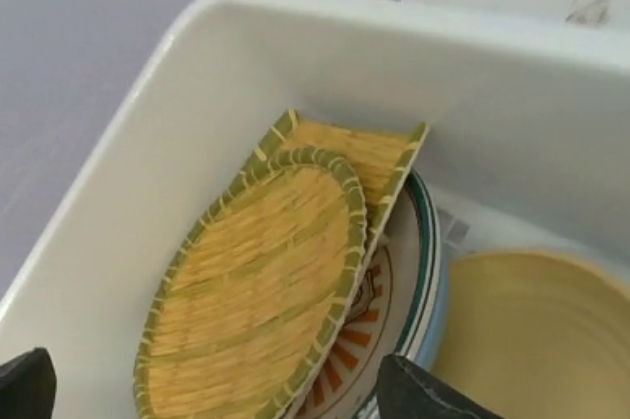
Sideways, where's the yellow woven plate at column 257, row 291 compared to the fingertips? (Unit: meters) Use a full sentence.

Lining my fingers up with the yellow woven plate at column 257, row 291 takes a sideways move of 0.014 m right.

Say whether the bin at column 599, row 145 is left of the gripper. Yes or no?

no

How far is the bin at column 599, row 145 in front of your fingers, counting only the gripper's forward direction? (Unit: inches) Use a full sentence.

The forward distance from the fingertips along the gripper's axis to the bin at column 599, row 145 is 4.0 in.

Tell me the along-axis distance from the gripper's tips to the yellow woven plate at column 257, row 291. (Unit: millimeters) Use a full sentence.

To be level with the yellow woven plate at column 257, row 291, the gripper must still advance 128 mm.

